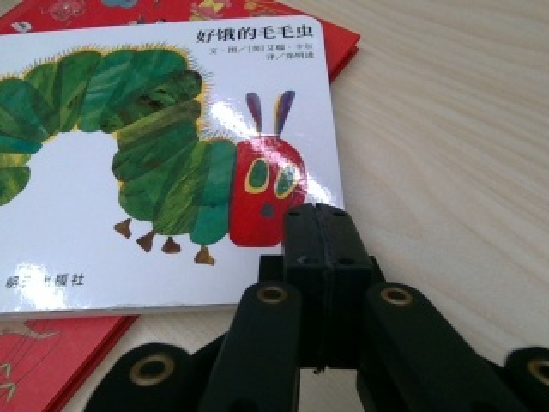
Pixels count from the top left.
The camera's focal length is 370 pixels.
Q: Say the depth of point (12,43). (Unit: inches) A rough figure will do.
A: Around 7in
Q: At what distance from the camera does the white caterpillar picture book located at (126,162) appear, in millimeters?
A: Around 144mm
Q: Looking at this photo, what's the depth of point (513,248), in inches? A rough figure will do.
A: Around 5in
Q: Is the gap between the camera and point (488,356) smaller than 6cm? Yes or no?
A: No
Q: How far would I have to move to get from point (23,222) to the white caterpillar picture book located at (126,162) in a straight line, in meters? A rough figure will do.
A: Around 0.04m
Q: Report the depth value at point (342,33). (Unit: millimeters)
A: Around 175mm
